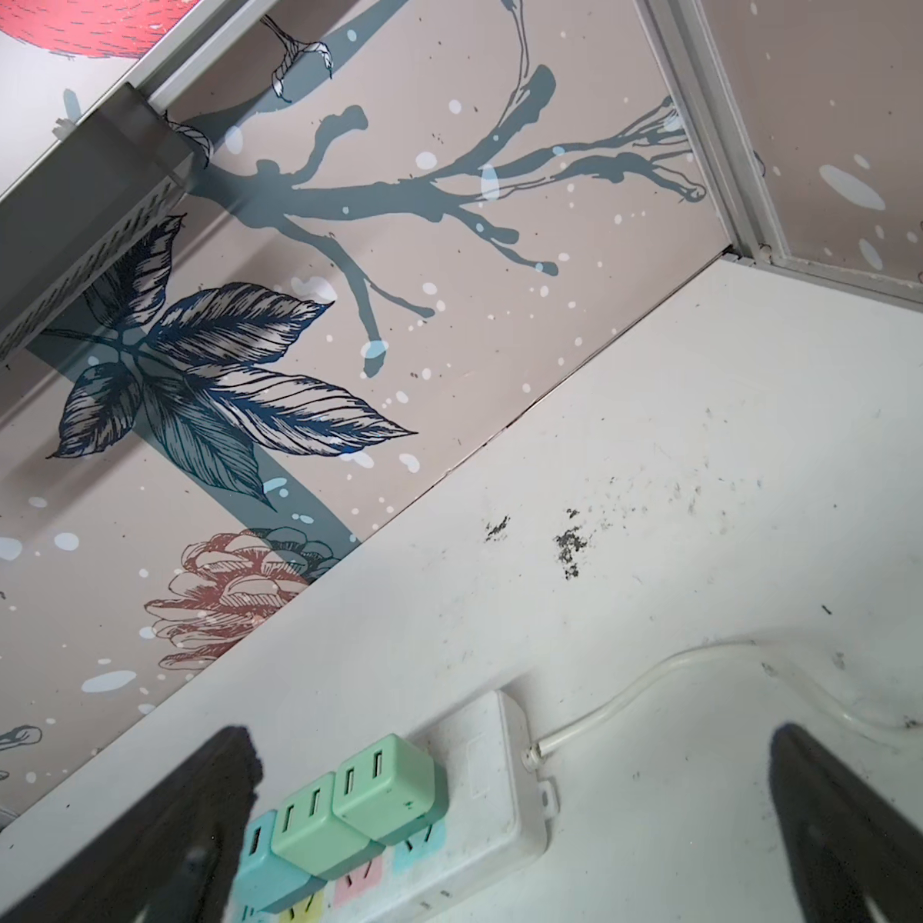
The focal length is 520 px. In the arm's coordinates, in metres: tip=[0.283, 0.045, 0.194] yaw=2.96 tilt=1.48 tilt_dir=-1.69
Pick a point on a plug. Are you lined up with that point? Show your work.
Plug: pixel (315, 841)
Spot straight below the gripper: below the picture
Offset right in the picture ≈ -0.193 m
Offset up in the picture ≈ 0.068 m
Picture right, in the arm's axes = (cos(yaw), sin(yaw)) = (cos(2.96), sin(2.96)) = (-0.984, 0.181)
Picture up, in the arm's axes = (-sin(yaw), cos(yaw)) = (-0.181, -0.984)
Move = offset right × picture right + offset up × picture up = -0.193 × (-0.984, 0.181) + 0.068 × (-0.181, -0.984) = (0.178, -0.102) m
Target = tip + move = (0.283, 0.045) + (0.178, -0.102) = (0.461, -0.057) m
Distance to move = √(0.178² + (-0.102)²) = 0.205 m
Lined up (within 0.02 m)? 0.205 ≥ 0.02, so no
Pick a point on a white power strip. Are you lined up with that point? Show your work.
White power strip: pixel (490, 834)
Spot straight below the gripper: below the picture
Offset right in the picture ≈ -0.115 m
Offset up in the picture ≈ 0.064 m
Picture right, in the arm's axes = (cos(yaw), sin(yaw)) = (cos(2.96), sin(2.96)) = (-0.984, 0.181)
Picture up, in the arm's axes = (-sin(yaw), cos(yaw)) = (-0.181, -0.984)
Move = offset right × picture right + offset up × picture up = -0.115 × (-0.984, 0.181) + 0.064 × (-0.181, -0.984) = (0.102, -0.084) m
Target = tip + move = (0.283, 0.045) + (0.102, -0.084) = (0.385, -0.039) m
Distance to move = √(0.102² + (-0.084)²) = 0.132 m
Lined up (within 0.02 m)? 0.132 ≥ 0.02, so no
